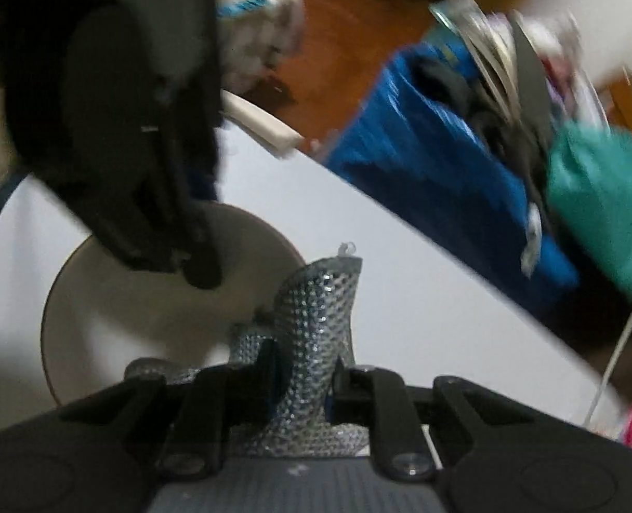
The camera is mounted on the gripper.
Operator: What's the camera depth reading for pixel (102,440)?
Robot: around 5.4 centimetres
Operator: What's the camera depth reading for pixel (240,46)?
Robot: around 95.5 centimetres
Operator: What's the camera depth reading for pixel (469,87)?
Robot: around 40.2 centimetres
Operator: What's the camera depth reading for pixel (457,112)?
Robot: around 39.6 centimetres
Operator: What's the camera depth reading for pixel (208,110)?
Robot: around 14.2 centimetres
